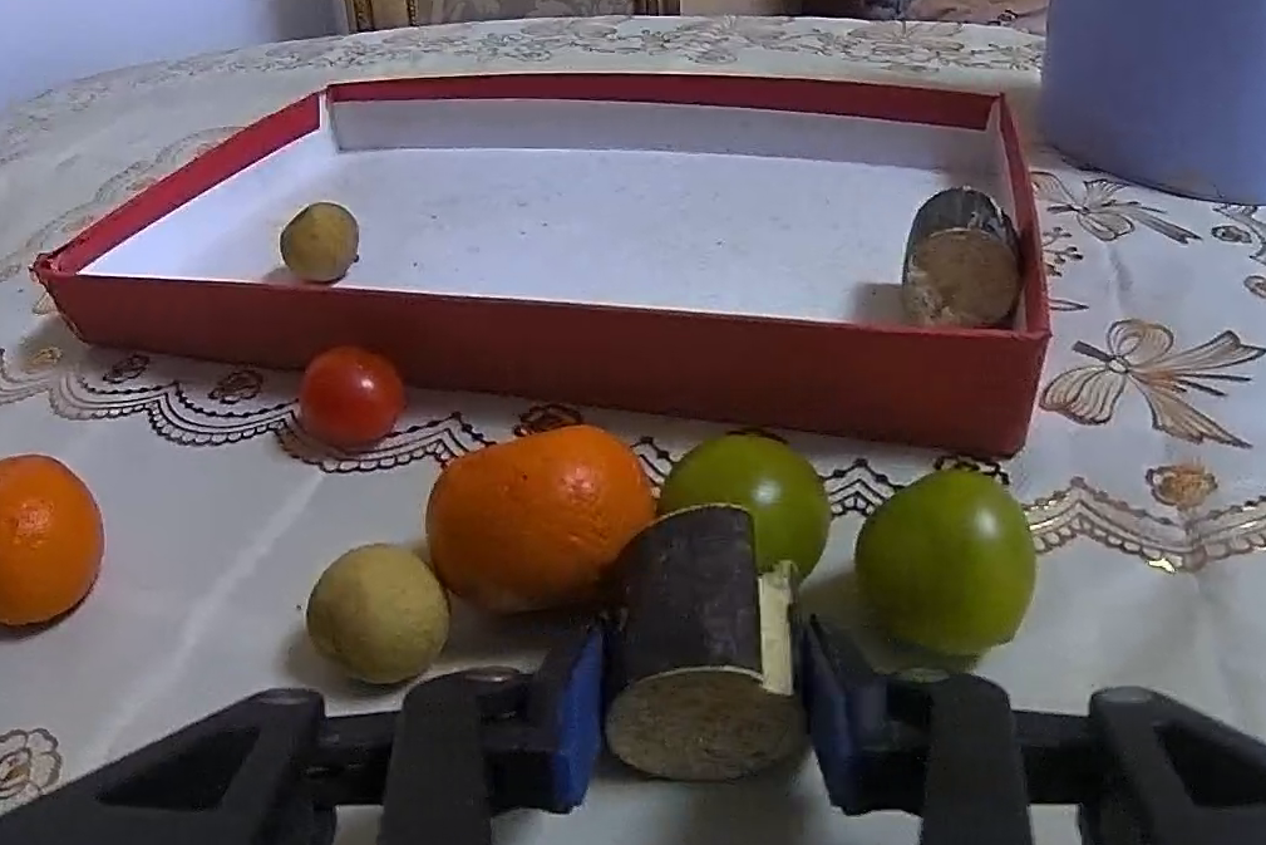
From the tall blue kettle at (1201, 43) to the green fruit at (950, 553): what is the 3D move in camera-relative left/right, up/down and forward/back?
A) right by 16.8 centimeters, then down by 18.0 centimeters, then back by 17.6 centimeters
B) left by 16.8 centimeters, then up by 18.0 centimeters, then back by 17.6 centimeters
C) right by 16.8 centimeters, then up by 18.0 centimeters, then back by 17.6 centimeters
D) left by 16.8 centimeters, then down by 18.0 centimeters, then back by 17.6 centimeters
D) left by 16.8 centimeters, then down by 18.0 centimeters, then back by 17.6 centimeters
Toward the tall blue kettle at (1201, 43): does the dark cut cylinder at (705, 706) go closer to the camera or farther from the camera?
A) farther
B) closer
A) farther
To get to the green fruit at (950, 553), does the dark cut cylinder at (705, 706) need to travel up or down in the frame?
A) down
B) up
B) up
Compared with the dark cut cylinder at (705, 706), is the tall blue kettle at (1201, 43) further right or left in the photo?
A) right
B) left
A) right
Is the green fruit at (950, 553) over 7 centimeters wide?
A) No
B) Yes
A) No
